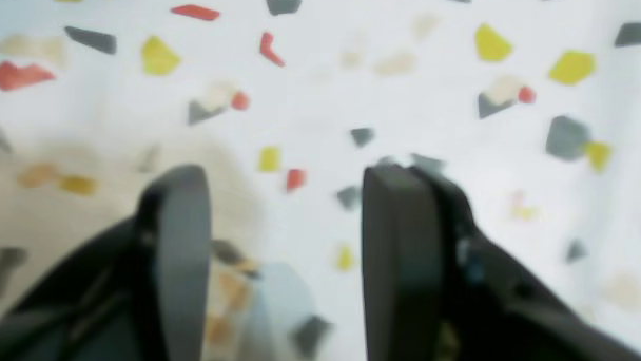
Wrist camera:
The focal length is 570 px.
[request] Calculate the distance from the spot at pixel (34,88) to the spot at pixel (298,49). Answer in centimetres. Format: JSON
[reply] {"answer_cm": 7.8}
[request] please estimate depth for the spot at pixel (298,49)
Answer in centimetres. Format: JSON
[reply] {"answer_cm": 17.7}
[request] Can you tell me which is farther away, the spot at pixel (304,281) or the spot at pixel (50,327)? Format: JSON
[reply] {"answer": "spot at pixel (304,281)"}
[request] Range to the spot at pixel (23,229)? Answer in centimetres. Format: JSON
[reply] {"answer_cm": 15.4}
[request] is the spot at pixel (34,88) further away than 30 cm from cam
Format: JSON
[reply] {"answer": false}
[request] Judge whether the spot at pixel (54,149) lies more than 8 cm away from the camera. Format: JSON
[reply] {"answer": true}
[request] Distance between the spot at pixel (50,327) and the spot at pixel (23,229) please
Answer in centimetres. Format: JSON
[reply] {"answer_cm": 9.7}
